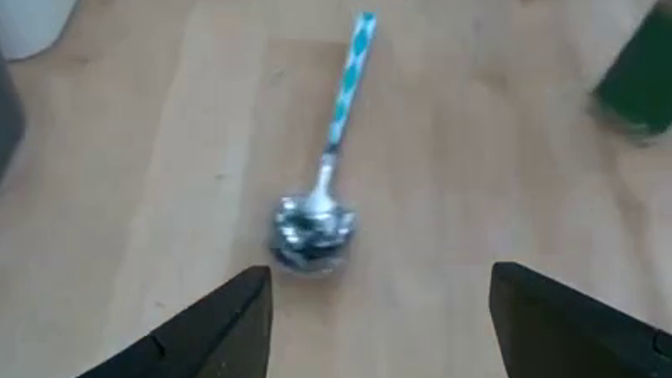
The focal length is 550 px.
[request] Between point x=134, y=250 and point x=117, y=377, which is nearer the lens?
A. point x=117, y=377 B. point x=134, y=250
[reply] A
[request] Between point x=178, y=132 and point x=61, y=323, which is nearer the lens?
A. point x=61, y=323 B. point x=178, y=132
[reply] A
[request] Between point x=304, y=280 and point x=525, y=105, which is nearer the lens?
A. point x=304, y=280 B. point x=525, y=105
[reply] A
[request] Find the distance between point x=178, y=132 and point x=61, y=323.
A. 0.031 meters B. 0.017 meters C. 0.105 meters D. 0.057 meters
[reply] C
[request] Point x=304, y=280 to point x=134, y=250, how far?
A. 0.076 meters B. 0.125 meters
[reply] A
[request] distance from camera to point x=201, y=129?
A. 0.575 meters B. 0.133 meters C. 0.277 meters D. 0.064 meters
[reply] C
